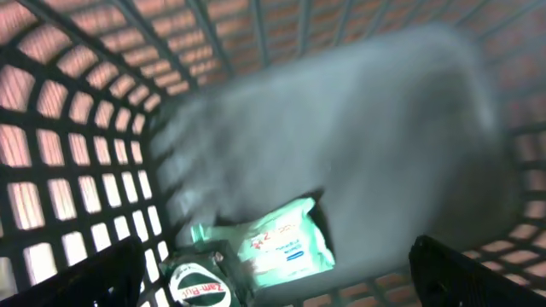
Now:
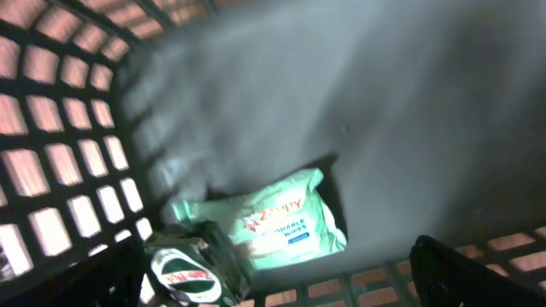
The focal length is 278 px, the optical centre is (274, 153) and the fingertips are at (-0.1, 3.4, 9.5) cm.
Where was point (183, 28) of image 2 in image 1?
[205, 88]
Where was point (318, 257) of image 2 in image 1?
[311, 275]
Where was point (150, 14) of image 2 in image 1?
[184, 78]
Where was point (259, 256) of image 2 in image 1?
[262, 272]
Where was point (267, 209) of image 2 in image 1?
[269, 230]
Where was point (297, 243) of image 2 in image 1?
[294, 260]
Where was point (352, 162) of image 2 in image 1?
[337, 194]
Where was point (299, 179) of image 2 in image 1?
[296, 206]
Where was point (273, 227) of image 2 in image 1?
[274, 245]
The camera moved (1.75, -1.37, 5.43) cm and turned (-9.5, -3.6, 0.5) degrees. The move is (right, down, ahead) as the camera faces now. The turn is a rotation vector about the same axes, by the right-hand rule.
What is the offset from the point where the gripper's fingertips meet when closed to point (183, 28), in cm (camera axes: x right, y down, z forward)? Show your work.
In image 1: (205, 88)
Lens distortion: small
With the camera's turn undone = (205, 88) rotated by (9.5, 3.6, -0.5) degrees = (219, 39)
Shift in x = 219 - 183 = 36 px
Pixels from centre = 219 - 274 = -55 px
Depth = (focal length * move right - pixels from centre * move ahead) / shift = (278 * 1.75 - (-55) * 5.43) / 36 = (486.5 - (-298.65)) / 36 = 785.15 / 36 = 21.8 cm
Right of the camera = (x - centre x) * depth / focal length = (183 - 274) * 21.8 / 278 = -7.1 cm
Down from the camera = (y - centre y) * depth / focal length = (28 - 153) * 21.8 / 278 = -9.8 cm
Offset = (right, down, depth) - fingertips = (-7.1, -9.8, 21.8) - (-0.1, 3.4, 9.5) = (-7.0, -13.2, 12.3) cm
Would the fingertips close on that exact spot? no
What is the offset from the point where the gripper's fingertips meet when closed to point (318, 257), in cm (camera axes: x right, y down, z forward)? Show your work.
In image 1: (311, 275)
Lens distortion: small
With the camera's turn undone = (311, 275) rotated by (9.5, 3.6, -0.5) degrees = (327, 224)
Shift in y = 224 - 257 = -33 px
Pixels from centre = 224 - 153 = 71 px
Depth = (focal length * move down - pixels from centre * move ahead) / shift = (278 * (-1.37) - 71 * 5.43) / (-33) = (-380.86 - 385.53) / (-33) = -766.39 / (-33) = 23.2 cm
Right of the camera = (x - centre x) * depth / focal length = (318 - 274) * 23.2 / 278 = 3.7 cm
Down from the camera = (y - centre y) * depth / focal length = (257 - 153) * 23.2 / 278 = 8.7 cm
Offset = (right, down, depth) - fingertips = (3.7, 8.7, 23.2) - (-0.1, 3.4, 9.5) = (3.8, 5.3, 13.7) cm
Would the fingertips close on that exact spot? no
